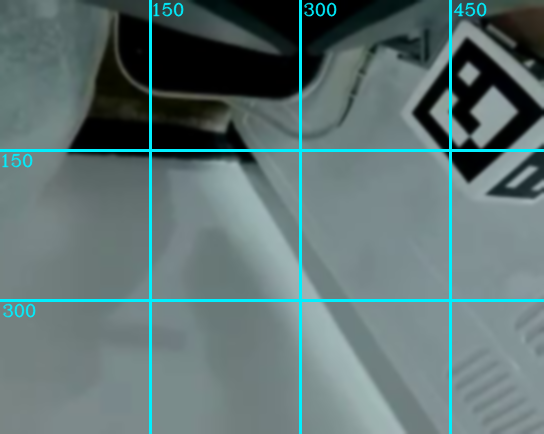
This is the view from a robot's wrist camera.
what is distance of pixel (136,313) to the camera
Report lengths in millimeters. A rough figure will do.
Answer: ~264mm
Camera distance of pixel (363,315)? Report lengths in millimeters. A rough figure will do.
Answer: ~316mm
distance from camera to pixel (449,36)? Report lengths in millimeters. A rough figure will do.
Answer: ~118mm
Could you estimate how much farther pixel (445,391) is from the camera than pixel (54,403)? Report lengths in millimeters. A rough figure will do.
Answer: ~58mm
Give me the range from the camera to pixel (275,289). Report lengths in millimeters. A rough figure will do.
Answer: ~354mm
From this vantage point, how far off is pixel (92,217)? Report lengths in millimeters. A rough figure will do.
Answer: ~318mm
